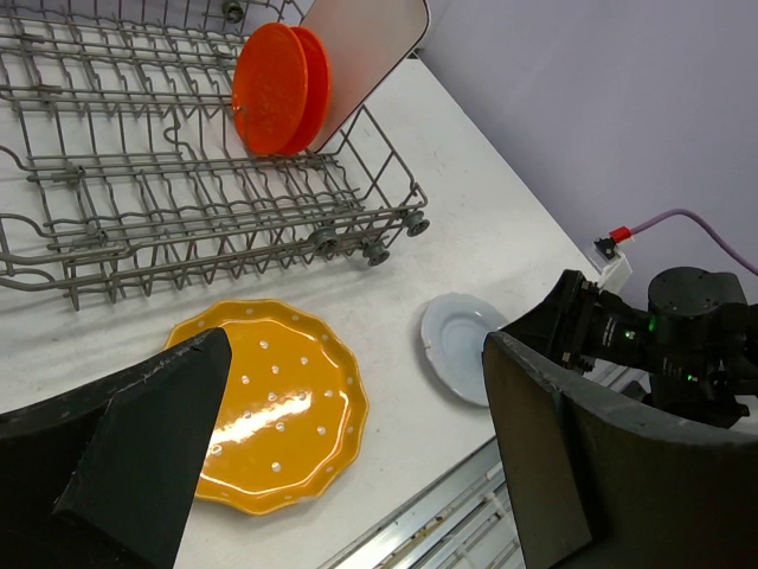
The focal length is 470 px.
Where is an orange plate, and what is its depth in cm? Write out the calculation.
Position in the image: (293, 411)
Endpoints: (251, 301), (292, 502)
Apparent size = √((292 − 251)² + (502 − 301)²) = 205 px
True size ≈ 18.7 cm
Distance = focal length × true size ÷ apparent size = 470 × 18.7 ÷ 205 = 42.9 cm
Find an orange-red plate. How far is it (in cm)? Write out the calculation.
Position in the image: (320, 74)
Endpoints: (301, 150), (314, 35)
Apparent size = √((314 − 301)² + (150 − 35)²) = 116 px
True size ≈ 12.9 cm
Distance = focal length × true size ÷ apparent size = 470 × 12.9 ÷ 116 = 52.3 cm
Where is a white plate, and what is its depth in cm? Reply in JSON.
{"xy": [456, 323], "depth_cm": 57.7}
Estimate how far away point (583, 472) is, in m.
0.079
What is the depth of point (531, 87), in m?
0.845
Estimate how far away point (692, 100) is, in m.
0.674
